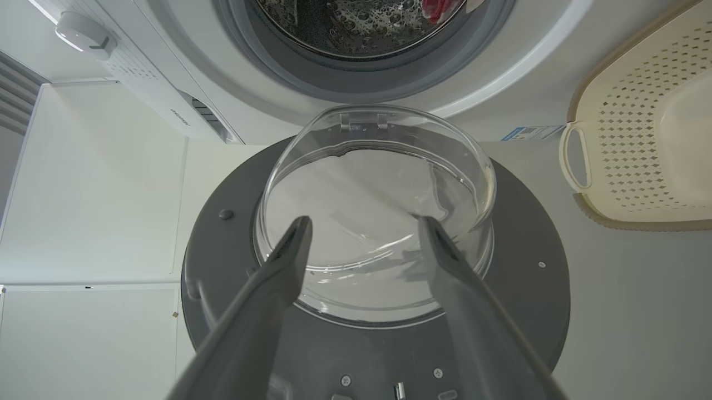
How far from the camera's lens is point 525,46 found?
314 millimetres

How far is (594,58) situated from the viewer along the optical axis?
1.048 ft

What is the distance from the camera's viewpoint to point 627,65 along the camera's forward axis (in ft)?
0.998

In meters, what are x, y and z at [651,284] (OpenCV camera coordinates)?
(0.482, 0.139, 0.418)

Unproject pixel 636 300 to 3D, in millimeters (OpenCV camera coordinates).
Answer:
(480, 174, 442)

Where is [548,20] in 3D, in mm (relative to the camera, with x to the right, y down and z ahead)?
(211, -194, 286)

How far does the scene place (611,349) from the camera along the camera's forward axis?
0.478 metres

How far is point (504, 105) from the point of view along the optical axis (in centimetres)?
41.9

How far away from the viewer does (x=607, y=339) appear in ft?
1.606

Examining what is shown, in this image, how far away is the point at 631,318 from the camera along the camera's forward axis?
448mm

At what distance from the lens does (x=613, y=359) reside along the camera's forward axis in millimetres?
471

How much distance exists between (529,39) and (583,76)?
0.352 feet

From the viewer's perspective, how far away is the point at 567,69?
341mm
